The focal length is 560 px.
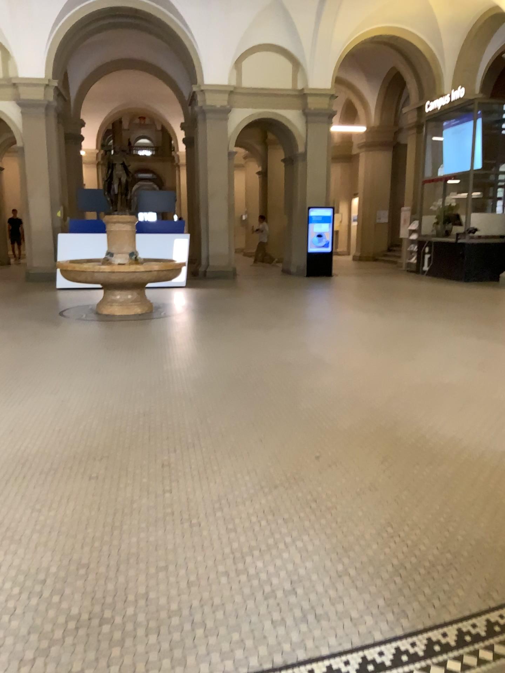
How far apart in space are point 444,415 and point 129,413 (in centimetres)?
230

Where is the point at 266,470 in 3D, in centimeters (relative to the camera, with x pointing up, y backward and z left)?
(-77, -318, -7)

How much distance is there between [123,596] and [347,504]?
118 cm

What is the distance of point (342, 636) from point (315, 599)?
0.21m

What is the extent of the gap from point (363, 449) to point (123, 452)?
4.81 feet

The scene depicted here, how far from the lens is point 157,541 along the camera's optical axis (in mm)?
2471

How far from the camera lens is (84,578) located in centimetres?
221

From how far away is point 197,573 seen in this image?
7.38 ft

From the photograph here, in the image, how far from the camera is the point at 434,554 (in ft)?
7.76

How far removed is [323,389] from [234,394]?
0.75 meters

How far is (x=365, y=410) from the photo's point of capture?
4.18m

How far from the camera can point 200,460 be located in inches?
130

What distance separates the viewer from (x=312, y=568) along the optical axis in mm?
2283

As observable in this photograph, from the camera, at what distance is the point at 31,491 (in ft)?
9.52

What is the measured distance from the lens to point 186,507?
2766 mm

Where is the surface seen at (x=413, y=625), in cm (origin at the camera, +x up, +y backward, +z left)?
(-101, -195, -55)

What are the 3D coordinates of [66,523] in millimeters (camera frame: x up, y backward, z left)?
(-875, -2605, 871)
